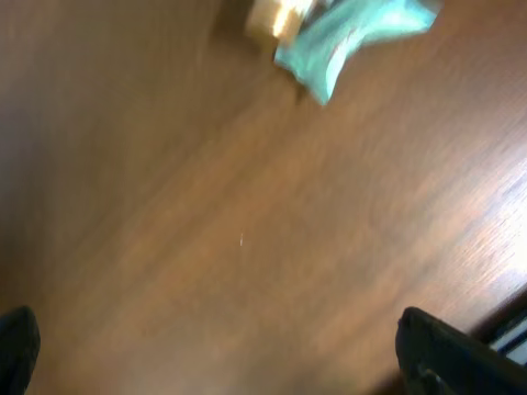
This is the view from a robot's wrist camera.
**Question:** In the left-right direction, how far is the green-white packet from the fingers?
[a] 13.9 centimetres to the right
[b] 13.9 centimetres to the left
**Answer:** a

